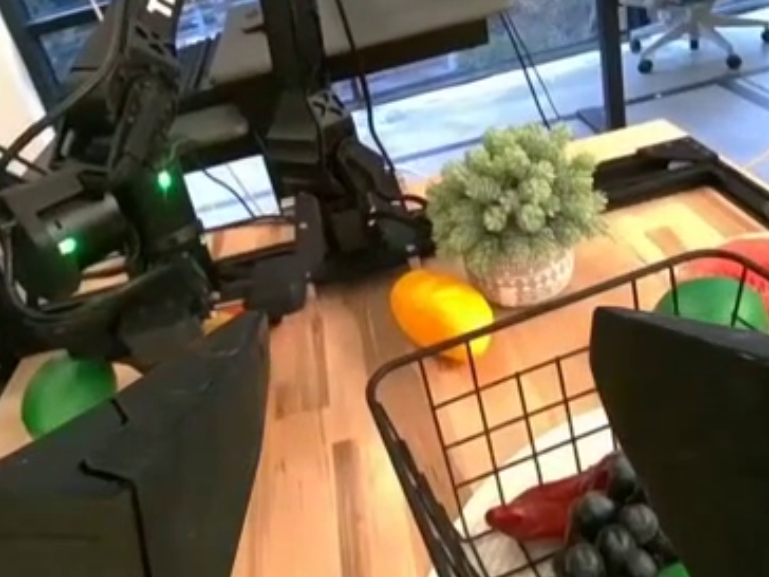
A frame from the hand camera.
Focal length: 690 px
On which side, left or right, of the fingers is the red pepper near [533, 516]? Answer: Right.
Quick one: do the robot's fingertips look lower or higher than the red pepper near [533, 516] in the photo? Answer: Higher.
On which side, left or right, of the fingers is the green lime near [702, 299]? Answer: Right.
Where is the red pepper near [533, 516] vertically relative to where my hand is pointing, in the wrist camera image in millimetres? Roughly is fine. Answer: 241mm down.
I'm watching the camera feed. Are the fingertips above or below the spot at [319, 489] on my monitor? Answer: Above.
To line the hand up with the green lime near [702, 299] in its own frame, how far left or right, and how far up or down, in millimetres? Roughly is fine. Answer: 214mm right; 157mm down.
